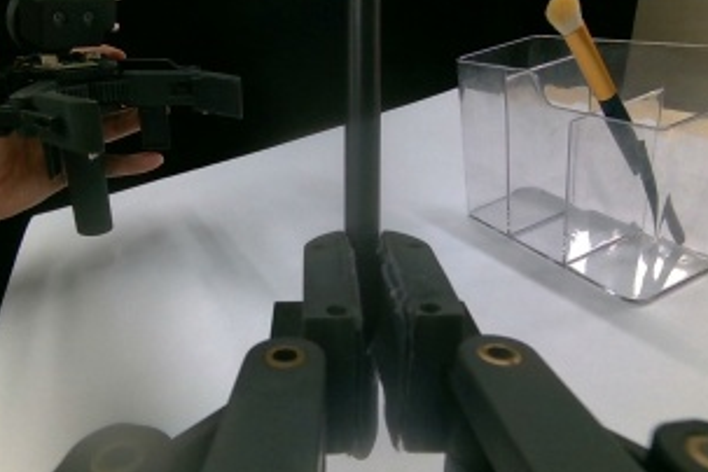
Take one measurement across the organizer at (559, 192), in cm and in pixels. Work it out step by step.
True span ≈ 12.3 cm
Opposite edges: (602, 286), (616, 42)
Span in pixels = √((616 - 602)² + (286 - 42)²) = 244 px
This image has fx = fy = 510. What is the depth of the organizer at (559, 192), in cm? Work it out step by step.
Depth = focal length × true span / span in pixels = 510 × 12.3 / 244 = 25.7 cm
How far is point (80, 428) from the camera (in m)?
0.230
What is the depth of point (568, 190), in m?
0.236
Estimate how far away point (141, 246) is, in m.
0.382
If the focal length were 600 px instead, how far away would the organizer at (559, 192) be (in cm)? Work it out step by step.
Depth = focal length × true span / span in pixels = 600 × 12.3 / 244 = 30.2 cm
